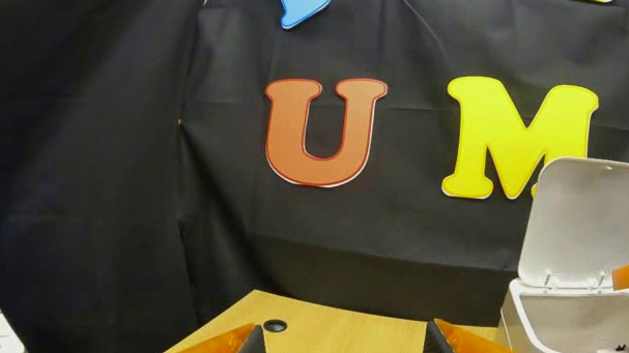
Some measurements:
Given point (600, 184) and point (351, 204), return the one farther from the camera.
Point (351, 204).

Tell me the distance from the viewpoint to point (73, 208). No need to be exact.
52 cm.

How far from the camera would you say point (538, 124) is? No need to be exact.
52 cm.

